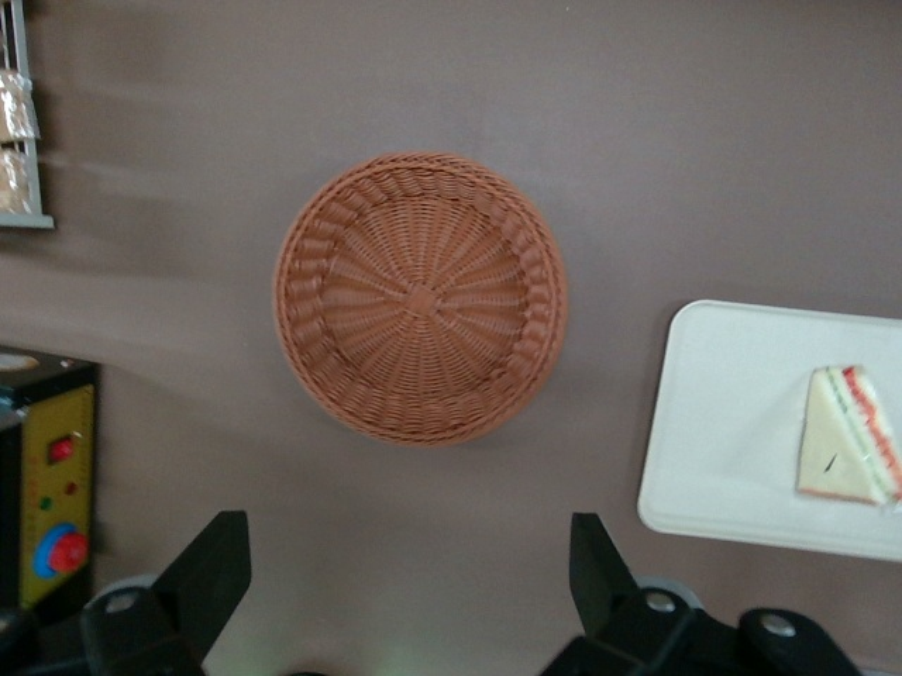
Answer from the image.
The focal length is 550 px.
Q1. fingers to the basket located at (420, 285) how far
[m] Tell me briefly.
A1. About 0.44 m from the basket.

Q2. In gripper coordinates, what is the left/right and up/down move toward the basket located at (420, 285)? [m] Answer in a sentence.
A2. The gripper should go 0.02 m left and 0.05 m up.

